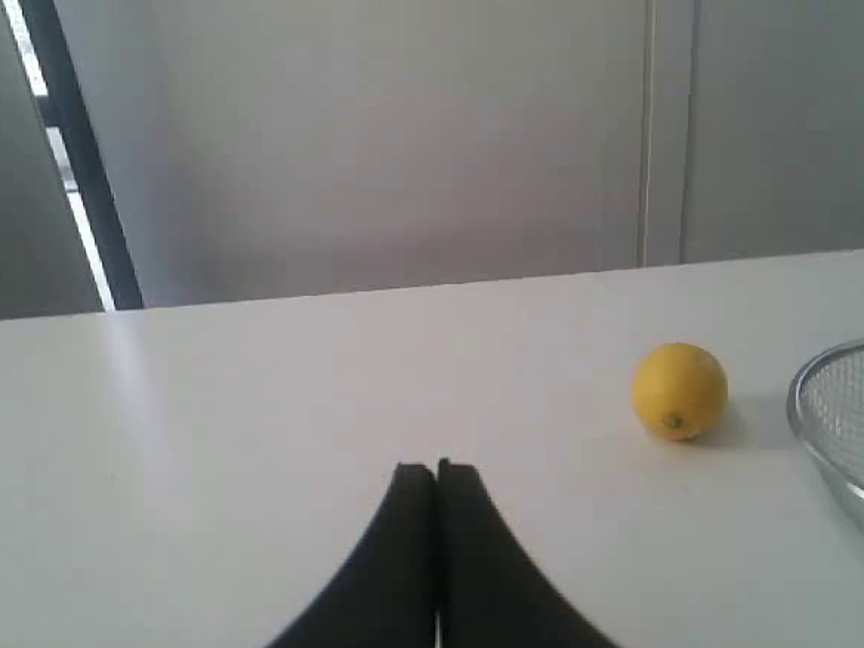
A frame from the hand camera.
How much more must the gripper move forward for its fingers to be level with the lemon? 297 mm.
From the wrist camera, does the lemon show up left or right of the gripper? Right.
